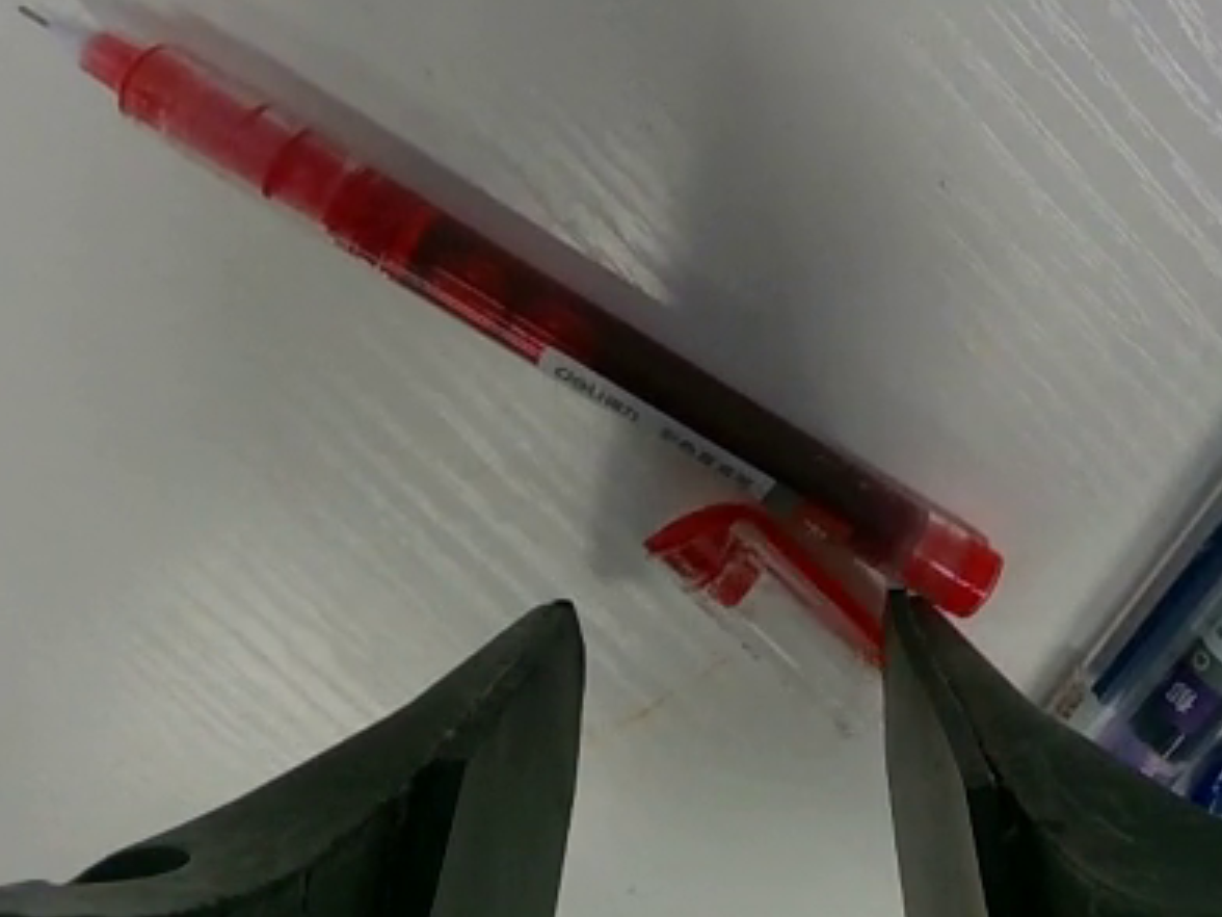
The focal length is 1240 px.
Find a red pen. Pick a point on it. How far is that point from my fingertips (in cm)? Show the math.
Where the fingertips would meet: pixel (730, 624), depth ≈ 14.9 cm
Red pen: pixel (166, 88), depth ≈ 13.2 cm
Ahead = object depth − fingertip depth = 13.2 − 14.9 = -1.7 cm
Right of the fingertips ≈ -6.0 cm
Down from the fingertips ≈ -6.0 cm
Distance = √(ahead² + right² + down²) = √((-1.7)² + (-6.0)² + (-6.0)²) = 8.7 cm
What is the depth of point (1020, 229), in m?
0.13
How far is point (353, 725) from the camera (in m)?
0.18
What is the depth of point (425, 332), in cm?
14.8
